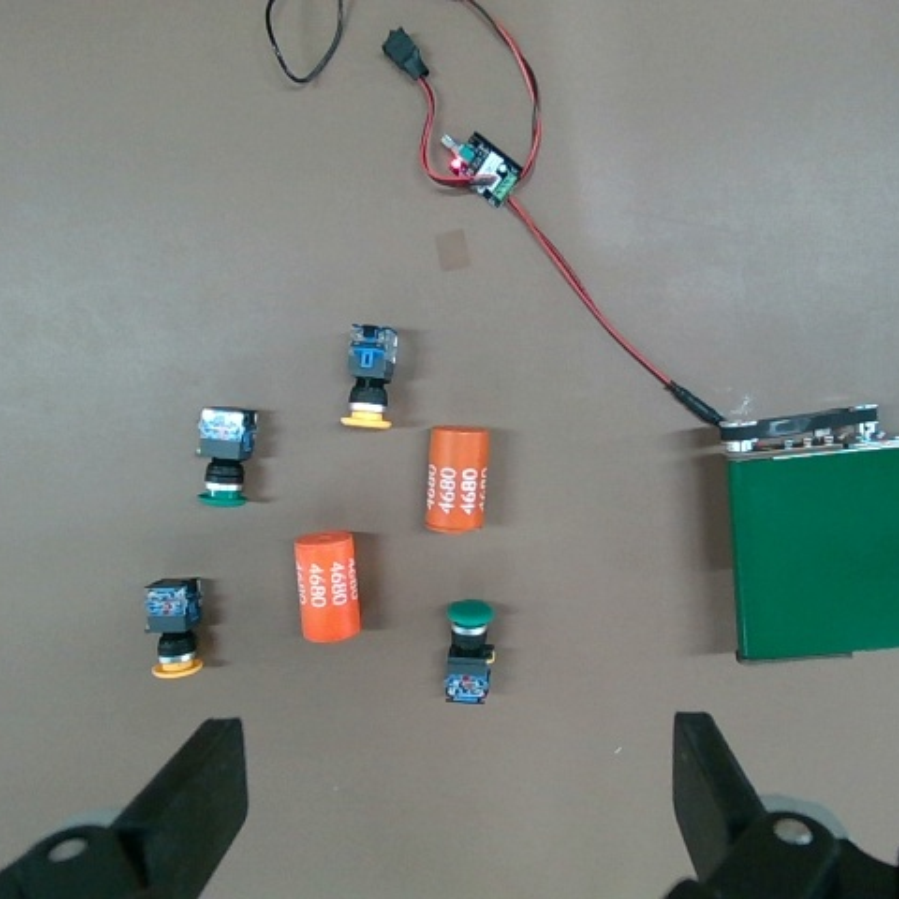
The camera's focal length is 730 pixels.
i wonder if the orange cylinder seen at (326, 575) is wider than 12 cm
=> No
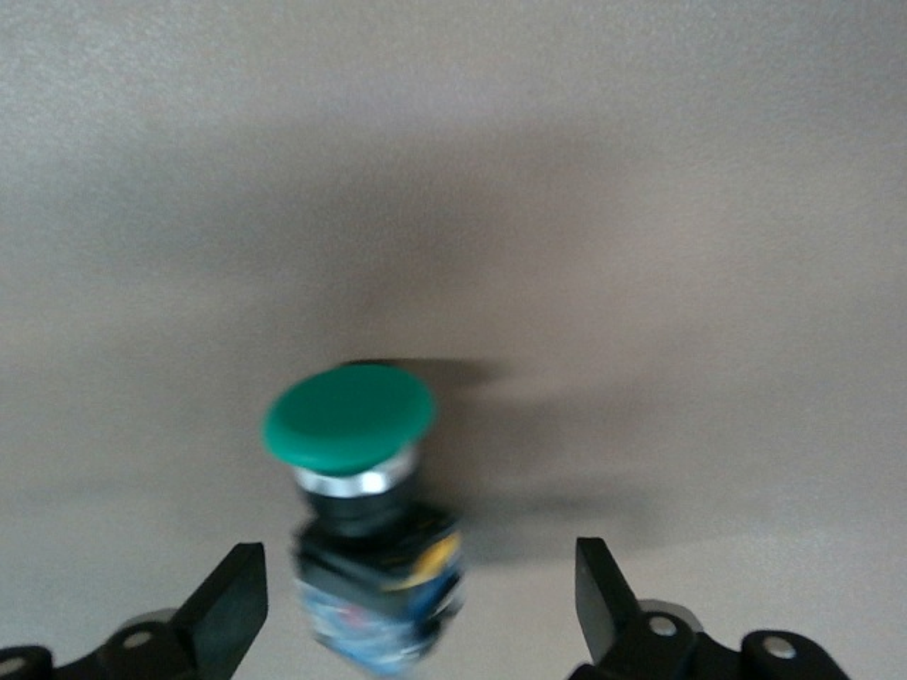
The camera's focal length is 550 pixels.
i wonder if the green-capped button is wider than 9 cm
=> No
